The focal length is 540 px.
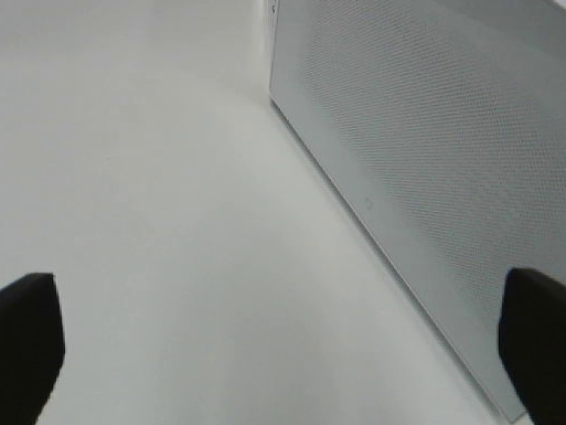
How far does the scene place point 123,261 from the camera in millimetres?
407

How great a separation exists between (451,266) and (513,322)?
23.6 centimetres

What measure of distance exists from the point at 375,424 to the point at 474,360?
78mm

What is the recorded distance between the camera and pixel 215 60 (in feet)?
1.834

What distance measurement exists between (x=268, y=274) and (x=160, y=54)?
0.284 metres

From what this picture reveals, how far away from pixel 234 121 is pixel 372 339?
236 millimetres

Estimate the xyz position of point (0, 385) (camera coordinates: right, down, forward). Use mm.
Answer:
(-49, 30, 99)

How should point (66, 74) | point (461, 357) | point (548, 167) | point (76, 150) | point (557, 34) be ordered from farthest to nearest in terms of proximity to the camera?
point (66, 74) → point (76, 150) → point (461, 357) → point (548, 167) → point (557, 34)

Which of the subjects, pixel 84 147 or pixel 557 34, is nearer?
pixel 557 34

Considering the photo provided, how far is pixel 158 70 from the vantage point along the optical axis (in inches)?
21.39

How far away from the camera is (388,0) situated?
313 mm

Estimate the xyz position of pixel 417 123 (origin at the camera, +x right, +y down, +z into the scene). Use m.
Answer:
(0.082, -0.054, 0.327)

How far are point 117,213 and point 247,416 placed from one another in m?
0.186

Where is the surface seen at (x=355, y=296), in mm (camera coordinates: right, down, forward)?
(53, 61, 403)

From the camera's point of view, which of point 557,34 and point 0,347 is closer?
point 0,347

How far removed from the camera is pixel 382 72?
34.2 cm

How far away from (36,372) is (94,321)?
0.281 m

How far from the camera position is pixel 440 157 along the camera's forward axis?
1.043 feet

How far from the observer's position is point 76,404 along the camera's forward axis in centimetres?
34.5

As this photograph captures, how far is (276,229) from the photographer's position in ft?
1.426

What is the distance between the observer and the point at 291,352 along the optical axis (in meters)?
0.374

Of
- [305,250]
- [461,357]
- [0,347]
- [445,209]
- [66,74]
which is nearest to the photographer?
[0,347]

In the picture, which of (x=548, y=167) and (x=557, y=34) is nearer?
(x=557, y=34)
